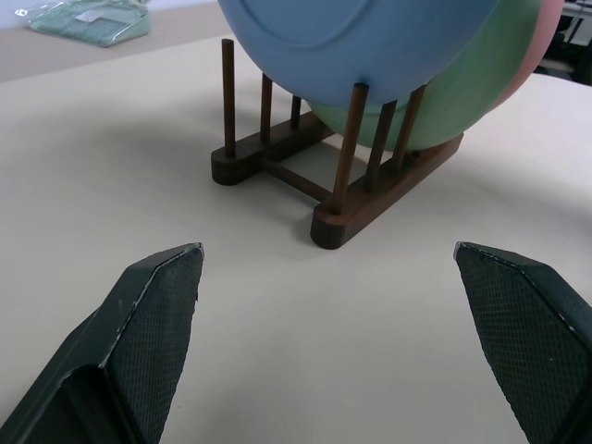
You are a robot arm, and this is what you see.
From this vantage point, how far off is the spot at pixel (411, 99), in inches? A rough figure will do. About 9 in.
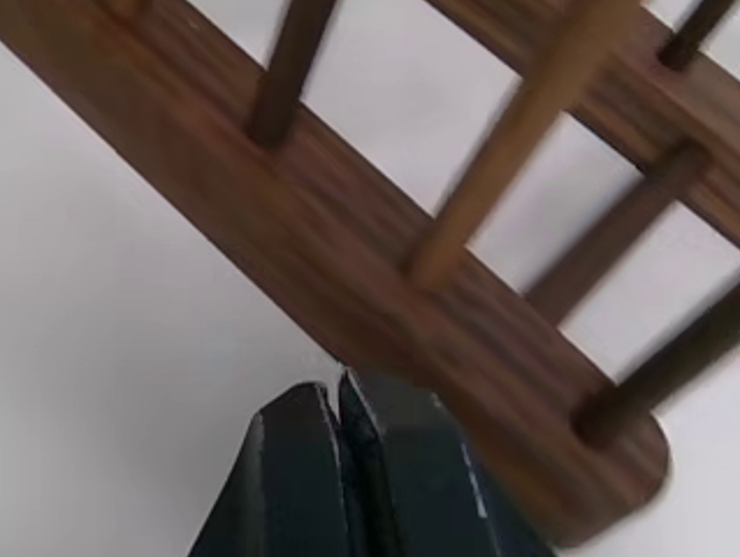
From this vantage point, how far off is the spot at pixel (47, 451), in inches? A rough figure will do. About 5 in.
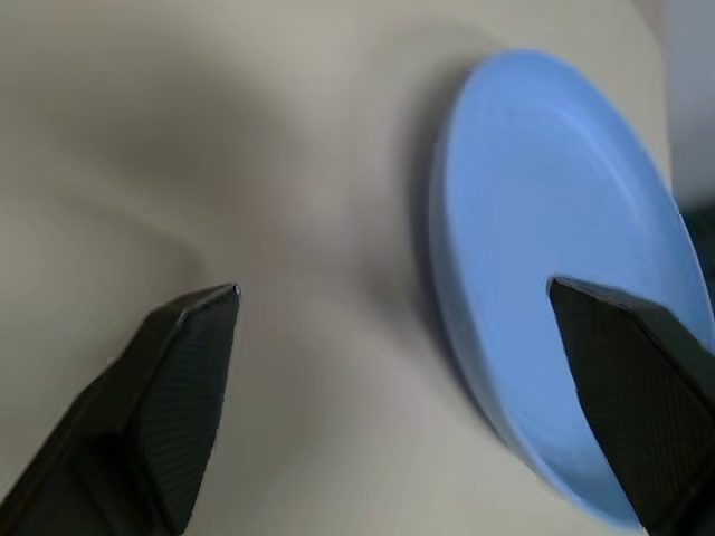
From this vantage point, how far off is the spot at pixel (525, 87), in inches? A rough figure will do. About 8 in.
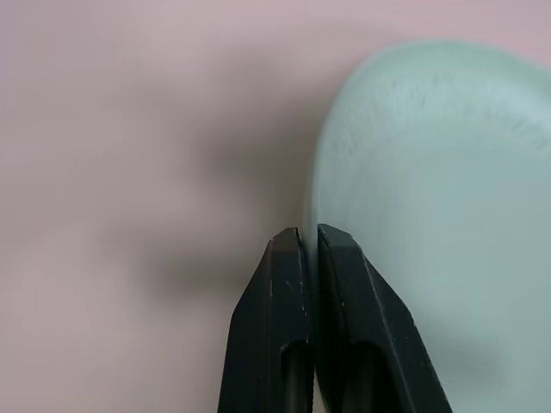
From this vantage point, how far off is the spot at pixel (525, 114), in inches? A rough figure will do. About 6 in.
